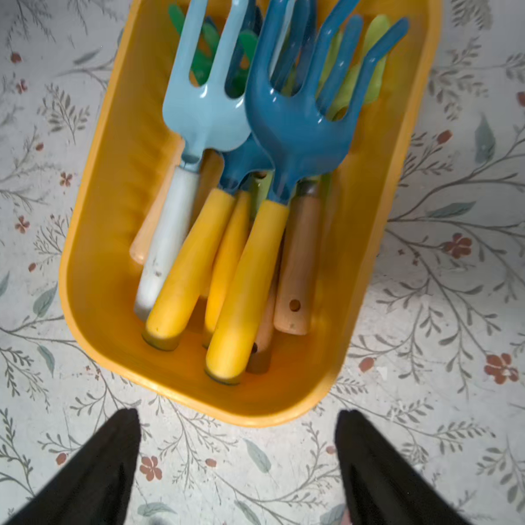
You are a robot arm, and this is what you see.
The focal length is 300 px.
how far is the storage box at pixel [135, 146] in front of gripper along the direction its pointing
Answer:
Approx. 15.3 cm.
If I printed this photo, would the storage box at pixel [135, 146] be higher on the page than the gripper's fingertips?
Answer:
Yes.
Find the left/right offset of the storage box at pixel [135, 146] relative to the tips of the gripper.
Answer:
Best guess: 7.6 cm to the left.
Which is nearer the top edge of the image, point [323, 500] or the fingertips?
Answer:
The fingertips are closer to the top edge than point [323, 500].
